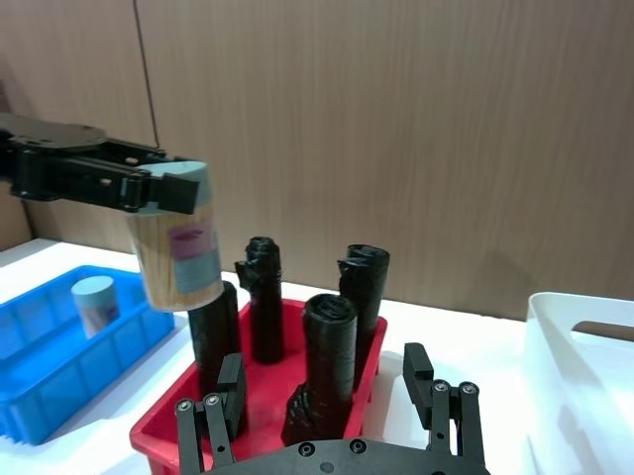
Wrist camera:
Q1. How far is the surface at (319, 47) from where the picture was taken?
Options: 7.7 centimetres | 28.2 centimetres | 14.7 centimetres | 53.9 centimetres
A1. 53.9 centimetres

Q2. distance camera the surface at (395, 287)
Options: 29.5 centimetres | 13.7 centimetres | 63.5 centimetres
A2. 63.5 centimetres

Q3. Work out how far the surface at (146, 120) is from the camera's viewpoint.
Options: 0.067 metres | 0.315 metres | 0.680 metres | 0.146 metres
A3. 0.680 metres

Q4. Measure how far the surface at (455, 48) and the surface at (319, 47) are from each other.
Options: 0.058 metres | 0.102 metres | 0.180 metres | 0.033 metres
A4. 0.180 metres

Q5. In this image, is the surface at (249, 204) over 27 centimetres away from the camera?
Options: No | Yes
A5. Yes

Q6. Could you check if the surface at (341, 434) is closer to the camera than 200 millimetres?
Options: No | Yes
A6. No

